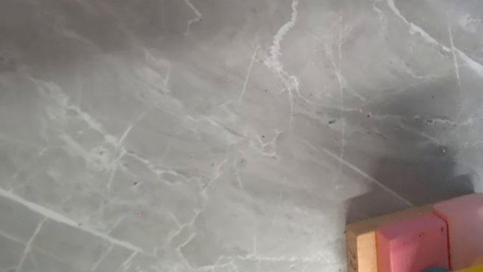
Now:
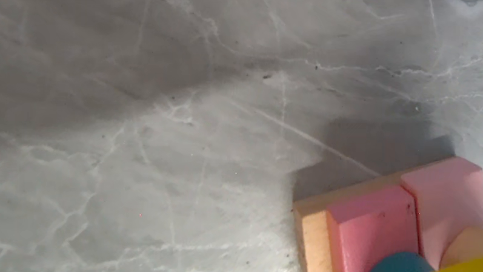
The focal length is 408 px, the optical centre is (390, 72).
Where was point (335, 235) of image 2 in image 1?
[384, 251]
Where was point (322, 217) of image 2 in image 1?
[372, 235]
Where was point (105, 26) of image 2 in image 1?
[220, 81]
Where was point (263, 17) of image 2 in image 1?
[331, 75]
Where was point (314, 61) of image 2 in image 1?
[367, 110]
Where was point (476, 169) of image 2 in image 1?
out of view
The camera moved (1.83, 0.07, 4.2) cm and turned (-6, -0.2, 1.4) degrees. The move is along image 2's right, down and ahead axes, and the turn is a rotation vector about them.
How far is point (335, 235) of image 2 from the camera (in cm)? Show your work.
Same point in image 1: (384, 251)
Lens distortion: small, but non-square pixels can throw off triangulation
Depth: about 13.8 cm
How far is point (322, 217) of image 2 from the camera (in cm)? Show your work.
Same point in image 1: (372, 235)
Lens distortion: small, but non-square pixels can throw off triangulation
Depth: about 14.5 cm
